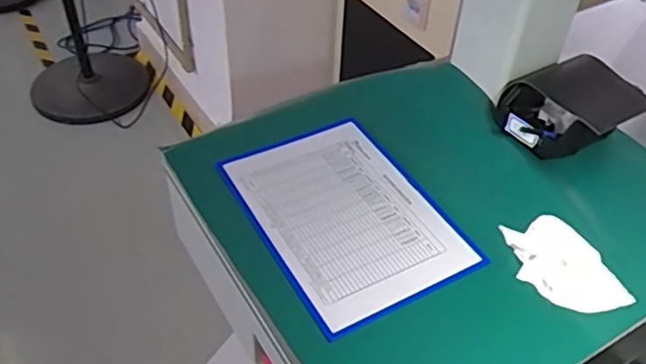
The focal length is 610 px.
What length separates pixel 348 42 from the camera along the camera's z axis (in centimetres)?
164.0

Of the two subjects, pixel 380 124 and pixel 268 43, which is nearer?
pixel 380 124

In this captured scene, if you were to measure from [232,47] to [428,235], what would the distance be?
1.003 metres

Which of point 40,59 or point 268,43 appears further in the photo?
point 40,59

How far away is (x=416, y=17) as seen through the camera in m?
1.329

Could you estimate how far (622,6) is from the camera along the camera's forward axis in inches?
48.00

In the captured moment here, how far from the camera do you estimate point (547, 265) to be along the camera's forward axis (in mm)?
714

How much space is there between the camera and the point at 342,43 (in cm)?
163.6

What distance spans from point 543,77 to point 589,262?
0.950 feet

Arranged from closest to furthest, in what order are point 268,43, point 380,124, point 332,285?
point 332,285
point 380,124
point 268,43

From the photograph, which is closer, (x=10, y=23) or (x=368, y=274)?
(x=368, y=274)

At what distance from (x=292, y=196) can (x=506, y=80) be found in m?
0.356

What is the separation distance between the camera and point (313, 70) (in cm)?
164.3

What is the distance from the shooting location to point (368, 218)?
2.501 ft

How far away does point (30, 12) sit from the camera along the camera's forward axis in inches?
87.25

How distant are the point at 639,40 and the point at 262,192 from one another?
37.80 inches

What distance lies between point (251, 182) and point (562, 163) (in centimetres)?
43.9

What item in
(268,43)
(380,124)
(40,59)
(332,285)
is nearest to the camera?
(332,285)

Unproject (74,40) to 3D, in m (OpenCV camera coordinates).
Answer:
(-0.856, -0.488, 2.119)

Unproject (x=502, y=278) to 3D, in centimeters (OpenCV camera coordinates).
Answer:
(20.9, 11.2, 71.3)

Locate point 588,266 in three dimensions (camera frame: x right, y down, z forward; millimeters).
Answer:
(308, 98, 712)

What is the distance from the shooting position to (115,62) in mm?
2124

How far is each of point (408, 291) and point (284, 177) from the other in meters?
0.232
